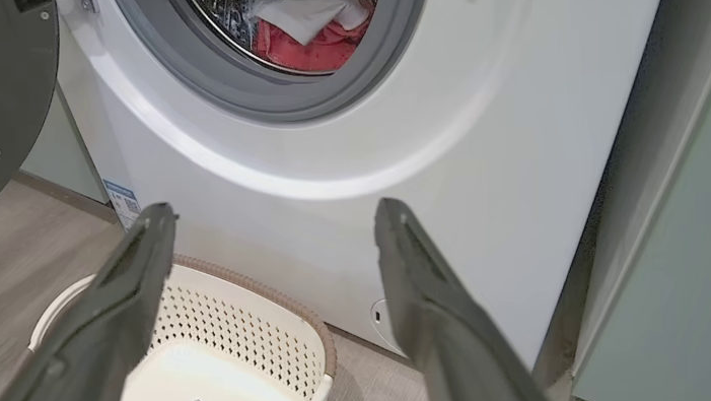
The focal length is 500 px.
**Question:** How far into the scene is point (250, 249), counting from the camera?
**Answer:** 60.9 centimeters

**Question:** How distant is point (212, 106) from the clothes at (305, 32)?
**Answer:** 13.4 centimeters

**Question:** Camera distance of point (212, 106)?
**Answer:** 49.9 centimeters

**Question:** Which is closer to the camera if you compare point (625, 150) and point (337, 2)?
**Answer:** Point (625, 150)

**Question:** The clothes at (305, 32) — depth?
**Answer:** 53.1 centimeters

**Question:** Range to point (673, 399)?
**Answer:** 47.3 centimeters

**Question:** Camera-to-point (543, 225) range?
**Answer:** 40.0 centimeters

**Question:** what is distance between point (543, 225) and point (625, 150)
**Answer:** 8.3 centimeters

